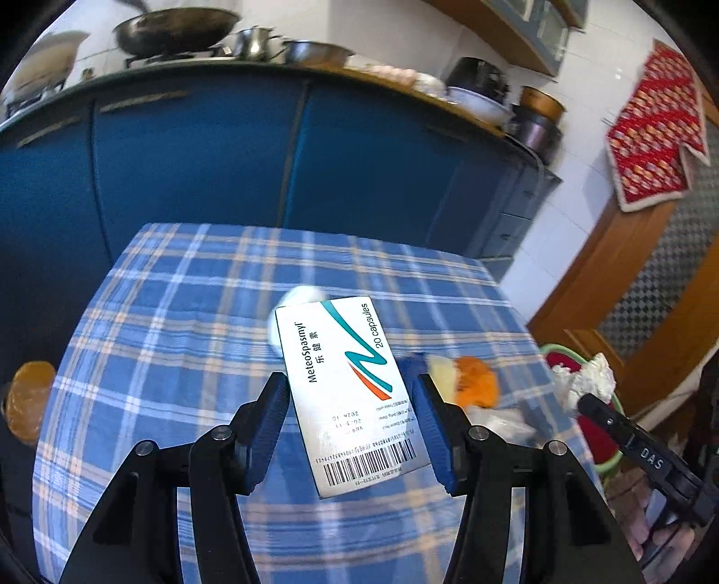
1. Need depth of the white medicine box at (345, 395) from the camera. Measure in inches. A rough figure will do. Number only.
4
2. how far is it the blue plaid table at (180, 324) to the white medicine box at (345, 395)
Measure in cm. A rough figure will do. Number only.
20
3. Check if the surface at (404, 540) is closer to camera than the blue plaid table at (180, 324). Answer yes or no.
Yes
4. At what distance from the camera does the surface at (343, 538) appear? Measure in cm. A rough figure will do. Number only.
14
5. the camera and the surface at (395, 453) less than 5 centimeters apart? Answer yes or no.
No
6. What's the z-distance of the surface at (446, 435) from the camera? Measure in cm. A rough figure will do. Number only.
8
